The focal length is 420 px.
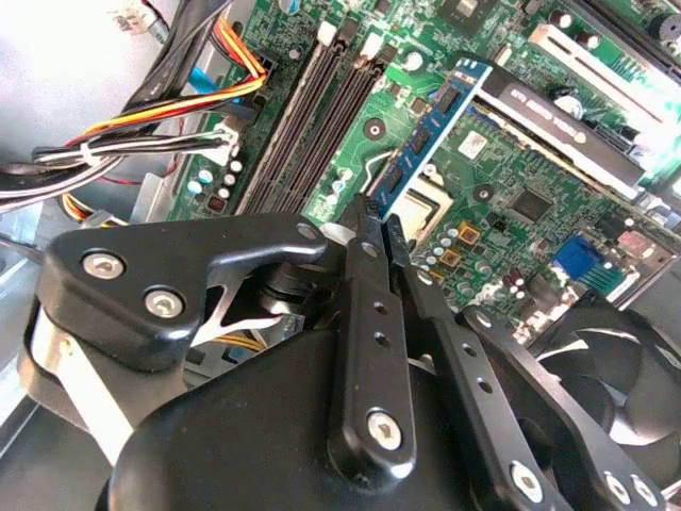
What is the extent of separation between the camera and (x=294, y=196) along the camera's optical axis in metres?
0.240

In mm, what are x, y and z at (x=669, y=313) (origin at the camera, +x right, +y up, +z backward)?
(170, -32, -214)

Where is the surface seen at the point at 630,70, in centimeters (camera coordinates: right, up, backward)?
(14.4, 9.0, -20.6)

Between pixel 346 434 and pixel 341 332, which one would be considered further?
pixel 341 332

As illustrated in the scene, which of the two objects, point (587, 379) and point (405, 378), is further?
point (587, 379)

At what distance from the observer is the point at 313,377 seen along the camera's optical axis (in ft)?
0.255

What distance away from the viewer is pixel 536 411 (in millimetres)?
99

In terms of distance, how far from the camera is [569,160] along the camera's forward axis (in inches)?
6.43

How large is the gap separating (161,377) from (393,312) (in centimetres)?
5.0

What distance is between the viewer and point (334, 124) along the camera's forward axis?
0.219m

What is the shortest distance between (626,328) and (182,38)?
23.1 centimetres

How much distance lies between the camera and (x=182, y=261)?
0.083 meters

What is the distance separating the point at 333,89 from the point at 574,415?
0.585 ft

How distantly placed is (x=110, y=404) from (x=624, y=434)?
20.5 centimetres

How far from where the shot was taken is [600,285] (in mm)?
246

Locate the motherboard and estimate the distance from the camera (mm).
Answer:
[532,181], 243 mm

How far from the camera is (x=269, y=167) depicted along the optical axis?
23.0 cm

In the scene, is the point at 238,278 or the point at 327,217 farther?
the point at 327,217
